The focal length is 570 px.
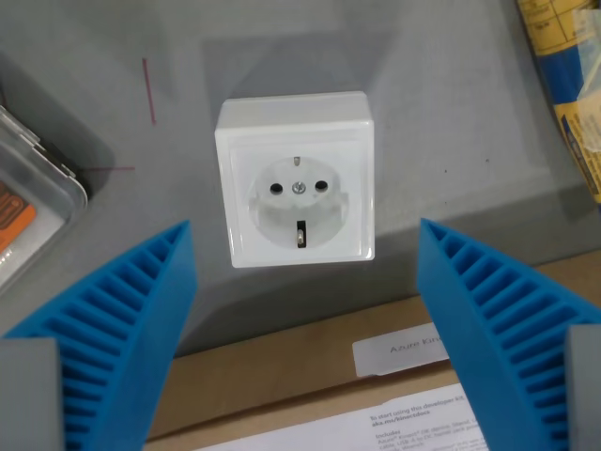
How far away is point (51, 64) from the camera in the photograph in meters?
0.246

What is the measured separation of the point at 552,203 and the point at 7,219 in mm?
254

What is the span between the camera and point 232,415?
0.264 m

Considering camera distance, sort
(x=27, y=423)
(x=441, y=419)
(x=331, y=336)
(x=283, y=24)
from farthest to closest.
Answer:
(x=331, y=336) > (x=441, y=419) > (x=283, y=24) > (x=27, y=423)

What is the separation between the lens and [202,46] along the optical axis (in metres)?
0.244

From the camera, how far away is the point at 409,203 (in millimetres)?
279

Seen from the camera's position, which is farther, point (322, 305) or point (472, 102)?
point (322, 305)

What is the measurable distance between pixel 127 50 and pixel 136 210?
7.6 centimetres

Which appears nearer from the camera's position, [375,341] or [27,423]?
[27,423]

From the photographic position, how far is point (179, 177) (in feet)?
0.887

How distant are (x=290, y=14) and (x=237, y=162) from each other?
0.070 m

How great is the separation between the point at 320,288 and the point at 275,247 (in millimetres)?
75

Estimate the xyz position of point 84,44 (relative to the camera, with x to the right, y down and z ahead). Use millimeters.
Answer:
(-93, -79, 243)

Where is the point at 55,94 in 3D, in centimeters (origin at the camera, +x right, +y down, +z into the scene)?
(-10.9, -6.0, 25.2)

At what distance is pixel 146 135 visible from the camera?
0.261 metres

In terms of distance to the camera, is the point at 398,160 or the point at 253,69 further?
the point at 398,160

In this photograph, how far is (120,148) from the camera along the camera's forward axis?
0.264 metres

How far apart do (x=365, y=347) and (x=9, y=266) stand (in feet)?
0.559

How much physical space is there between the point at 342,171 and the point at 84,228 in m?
0.140

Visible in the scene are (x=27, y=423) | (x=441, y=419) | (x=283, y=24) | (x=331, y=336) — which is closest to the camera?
(x=27, y=423)

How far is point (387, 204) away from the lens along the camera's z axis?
0.279m

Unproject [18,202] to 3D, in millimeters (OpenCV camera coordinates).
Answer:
(-124, -13, 249)

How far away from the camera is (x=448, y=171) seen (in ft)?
0.891
